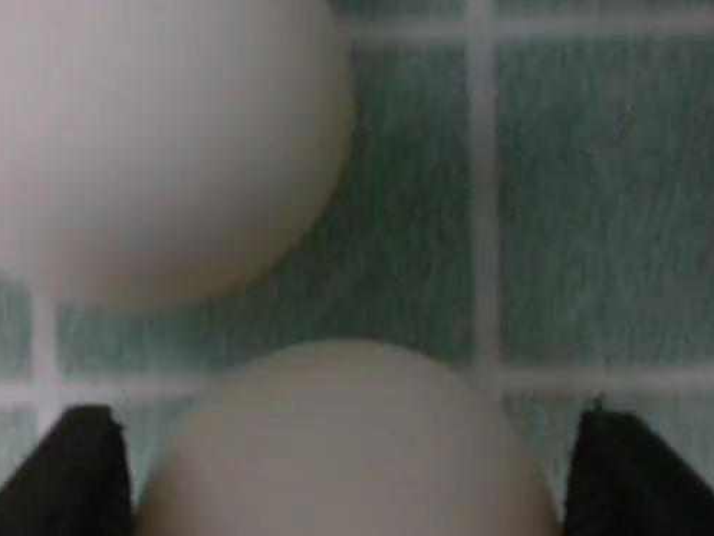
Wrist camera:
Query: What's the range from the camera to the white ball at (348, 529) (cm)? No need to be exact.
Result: 10
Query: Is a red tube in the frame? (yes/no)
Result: No.
